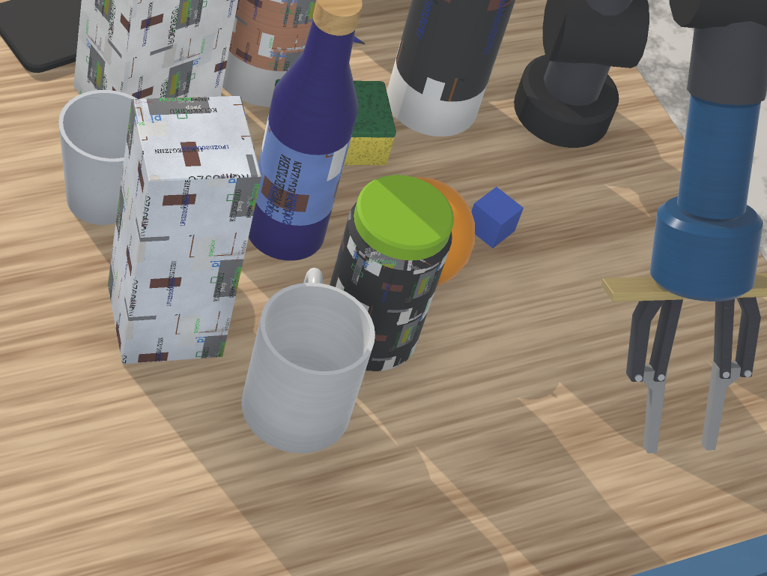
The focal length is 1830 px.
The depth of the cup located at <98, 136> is one hundred thirty-four centimetres.
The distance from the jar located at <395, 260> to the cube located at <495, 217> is nineteen centimetres.
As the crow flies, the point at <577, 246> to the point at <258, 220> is twenty-six centimetres.
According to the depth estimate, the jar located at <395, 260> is one hundred twenty-one centimetres from the camera.
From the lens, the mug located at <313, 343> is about one hundred twenty-seven centimetres away.
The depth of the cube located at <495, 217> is one hundred thirty-eight centimetres.
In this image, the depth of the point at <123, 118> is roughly one hundred thirty-three centimetres.
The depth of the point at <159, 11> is one hundred thirty-one centimetres.
